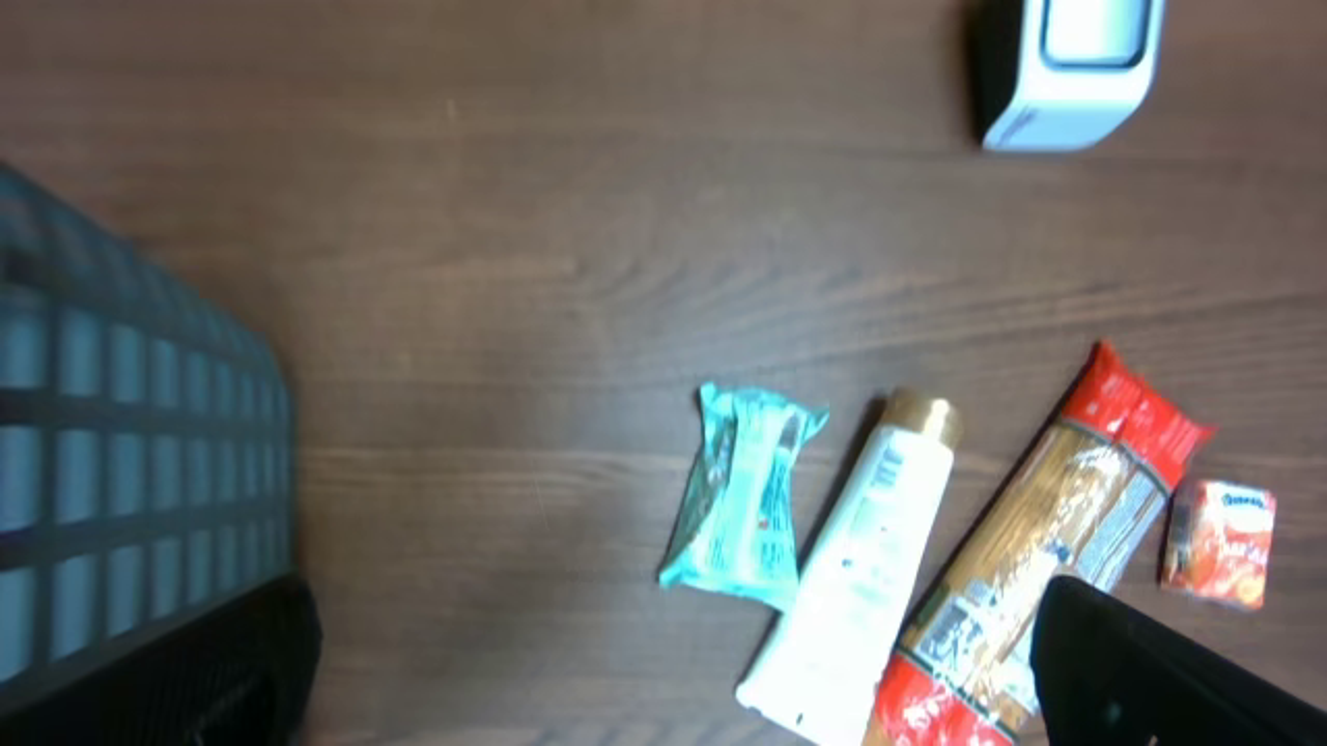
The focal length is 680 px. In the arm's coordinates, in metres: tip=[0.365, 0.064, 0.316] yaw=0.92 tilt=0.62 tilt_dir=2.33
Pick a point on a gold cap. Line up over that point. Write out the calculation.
Gold cap: at (919, 413)
Spot straight below the gripper: (604, 508)
Error right in the picture ≈ 0.182 m
Error up in the picture ≈ 0.057 m
Picture right, in the arm's axes = (cos(yaw), sin(yaw)) = (cos(0.92), sin(0.92)) = (0.606, 0.796)
Picture up, in the arm's axes = (-sin(yaw), cos(yaw)) = (-0.796, 0.606)
Move = error right × picture right + error up × picture up = 0.182 × (0.606, 0.796) + 0.057 × (-0.796, 0.606) = (0.065, 0.179) m
New position = tip + move = (0.365, 0.064) + (0.065, 0.179) = (0.430, 0.243) m
Length of the move = √(0.065² + 0.179²) = 0.190 m
Lined up to begin with (within 0.02 m)? 0.190 ≥ 0.02, so no
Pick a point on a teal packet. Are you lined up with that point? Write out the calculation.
Teal packet: at (730, 558)
Spot straight below the gripper: (604, 508)
Error right in the picture ≈ 0.072 m
Error up in the picture ≈ -0.027 m
Picture right, in the arm's axes = (cos(yaw), sin(yaw)) = (cos(0.92), sin(0.92)) = (0.606, 0.796)
Picture up, in the arm's axes = (-sin(yaw), cos(yaw)) = (-0.796, 0.606)
Move = error right × picture right + error up × picture up = 0.072 × (0.606, 0.796) + (-0.027) × (-0.796, 0.606) = (0.065, 0.041) m
New position = tip + move = (0.365, 0.064) + (0.065, 0.041) = (0.430, 0.105) m
Length of the move = √(0.065² + 0.041²) = 0.077 m
Lined up (within 0.02 m)? 0.077 ≥ 0.02, so no
